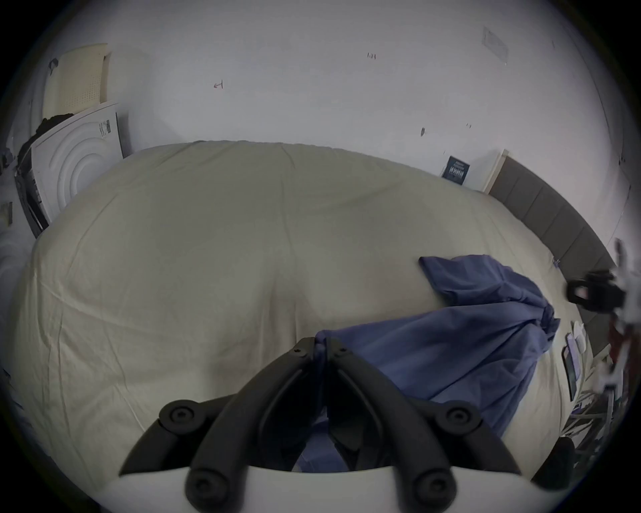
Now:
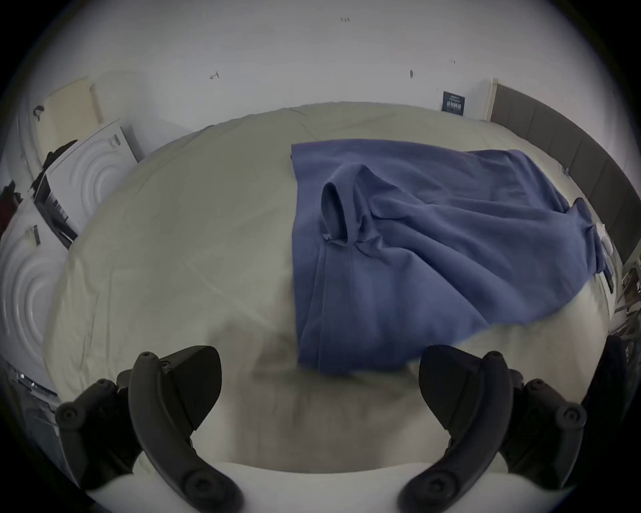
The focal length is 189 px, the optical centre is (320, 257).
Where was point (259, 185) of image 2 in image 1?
[192, 299]
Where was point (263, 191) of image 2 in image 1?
[193, 313]
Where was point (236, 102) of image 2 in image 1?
[233, 121]
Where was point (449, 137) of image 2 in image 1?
[447, 232]
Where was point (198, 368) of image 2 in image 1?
on the gripper
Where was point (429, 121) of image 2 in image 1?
[429, 199]
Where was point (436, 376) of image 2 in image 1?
on the gripper
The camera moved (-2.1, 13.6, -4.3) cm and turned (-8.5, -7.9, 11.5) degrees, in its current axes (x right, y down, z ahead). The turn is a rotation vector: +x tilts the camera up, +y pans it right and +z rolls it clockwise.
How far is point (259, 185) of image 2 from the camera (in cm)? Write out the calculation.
In image 1: (192, 299)
Lens distortion: too large to triangulate
Estimated depth: about 23.2 cm
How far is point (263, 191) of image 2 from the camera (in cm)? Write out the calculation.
In image 1: (193, 313)
Lens distortion: too large to triangulate
Estimated depth: about 22.3 cm
